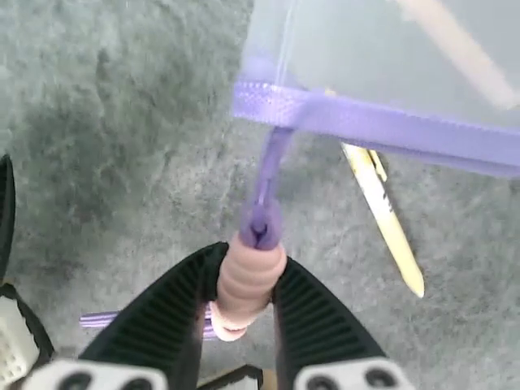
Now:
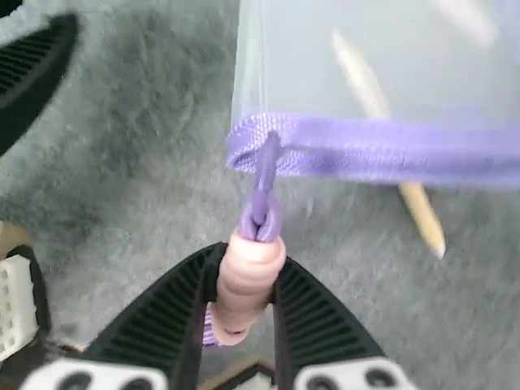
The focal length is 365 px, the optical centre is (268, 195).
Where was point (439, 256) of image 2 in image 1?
[419, 295]
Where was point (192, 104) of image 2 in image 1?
[164, 155]
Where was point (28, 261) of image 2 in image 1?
[15, 301]
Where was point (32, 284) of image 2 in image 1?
[24, 318]
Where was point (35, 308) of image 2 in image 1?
[32, 336]
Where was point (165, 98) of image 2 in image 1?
[131, 149]
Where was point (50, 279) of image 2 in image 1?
[41, 312]
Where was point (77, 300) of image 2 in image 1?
[73, 328]
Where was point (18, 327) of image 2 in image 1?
[21, 357]
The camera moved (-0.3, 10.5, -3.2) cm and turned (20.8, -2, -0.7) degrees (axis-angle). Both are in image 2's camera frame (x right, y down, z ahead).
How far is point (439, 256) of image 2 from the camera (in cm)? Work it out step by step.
In image 1: (419, 295)
Lens distortion: small
Corrected for the turn = (419, 295) rotated by (-20.8, 2, 0.7) degrees = (464, 468)
Shift in y = 468 - 256 = 212 px
Pixels from centre = 468 - 195 = 273 px
Depth = (focal length × move down - pixels from centre × move ahead) / shift = (365 × 10.5 - 273 × (-3.2)) / 212 = (3832.5 - (-873.6)) / 212 = 4706.1 / 212 = 22.2 cm
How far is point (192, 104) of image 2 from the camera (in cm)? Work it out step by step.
In image 1: (164, 155)
Lens distortion: small
Corrected for the turn = (164, 155) rotated by (-20.8, 2, 0.7) degrees = (175, 288)
Shift in y = 288 - 104 = 184 px
Pixels from centre = 288 - 195 = 93 px
Depth = (focal length × move down - pixels from centre × move ahead) / shift = (365 × 10.5 - 93 × (-3.2)) / 184 = (3832.5 - (-297.6)) / 184 = 4130.1 / 184 = 22.4 cm
